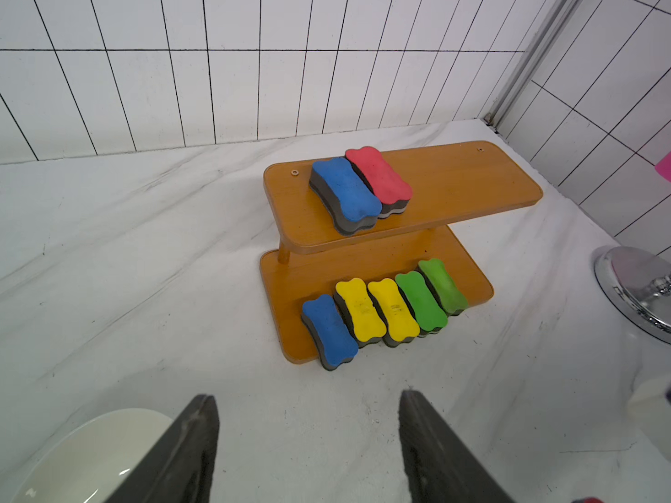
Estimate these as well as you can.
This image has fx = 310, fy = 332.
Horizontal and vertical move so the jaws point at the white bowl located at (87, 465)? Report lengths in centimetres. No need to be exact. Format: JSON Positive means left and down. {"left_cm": 16, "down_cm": 16}
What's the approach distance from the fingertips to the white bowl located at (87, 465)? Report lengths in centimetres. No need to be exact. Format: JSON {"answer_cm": 7}
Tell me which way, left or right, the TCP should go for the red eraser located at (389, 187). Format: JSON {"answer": "right"}
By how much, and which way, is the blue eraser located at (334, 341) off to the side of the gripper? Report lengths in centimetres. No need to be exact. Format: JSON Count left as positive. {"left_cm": -4}
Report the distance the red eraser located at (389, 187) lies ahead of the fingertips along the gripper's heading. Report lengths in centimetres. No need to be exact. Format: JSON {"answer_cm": 19}
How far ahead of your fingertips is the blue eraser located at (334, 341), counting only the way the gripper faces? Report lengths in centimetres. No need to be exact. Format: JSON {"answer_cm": 17}
